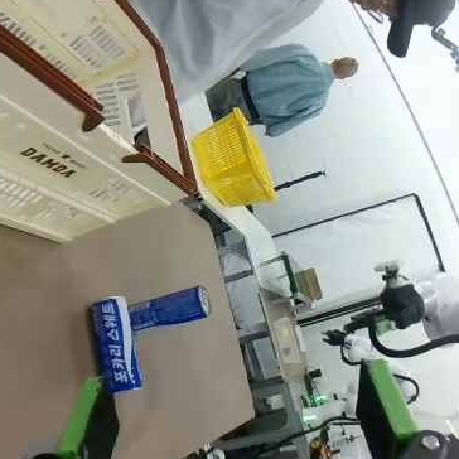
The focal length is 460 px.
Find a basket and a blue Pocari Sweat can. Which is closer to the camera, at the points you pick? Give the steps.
Basket: at (232, 167), depth: about 155.8 cm
Blue Pocari Sweat can: at (110, 312), depth: about 61.2 cm
Comparison: 61.2 < 155.8
Closer: blue Pocari Sweat can
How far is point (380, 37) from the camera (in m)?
4.301
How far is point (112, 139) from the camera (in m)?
0.393
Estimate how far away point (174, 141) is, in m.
0.577
